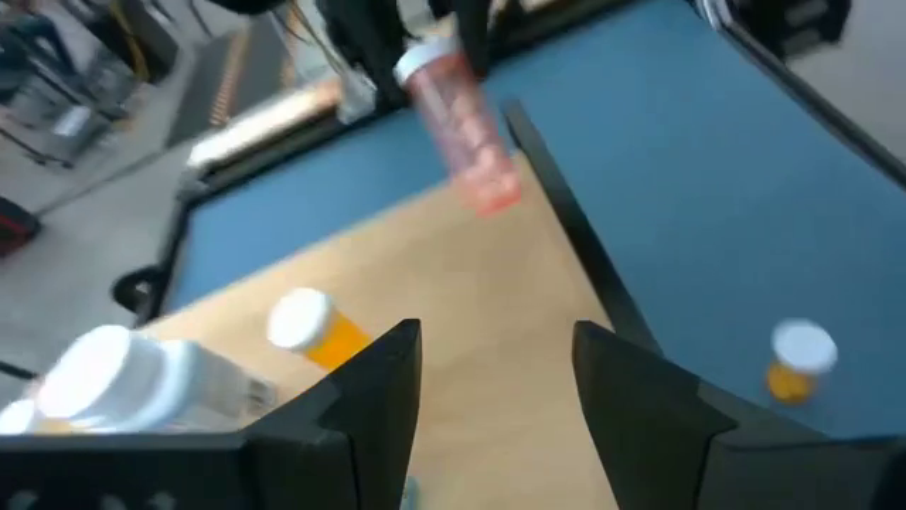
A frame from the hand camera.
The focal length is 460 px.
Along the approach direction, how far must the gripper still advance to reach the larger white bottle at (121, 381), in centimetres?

Something like 5.3 cm.

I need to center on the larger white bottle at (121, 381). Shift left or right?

Left, I think.

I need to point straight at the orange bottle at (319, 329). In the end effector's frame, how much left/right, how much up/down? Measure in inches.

Move 2.5 in left and 1.2 in down.

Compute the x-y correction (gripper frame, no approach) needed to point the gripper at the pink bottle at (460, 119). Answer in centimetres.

The gripper should go 0.9 cm left and 4.7 cm up.

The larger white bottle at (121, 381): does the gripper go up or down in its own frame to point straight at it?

You'd move down.

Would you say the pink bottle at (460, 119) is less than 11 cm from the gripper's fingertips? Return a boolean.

true

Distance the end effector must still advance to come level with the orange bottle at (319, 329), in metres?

Approx. 0.062 m.

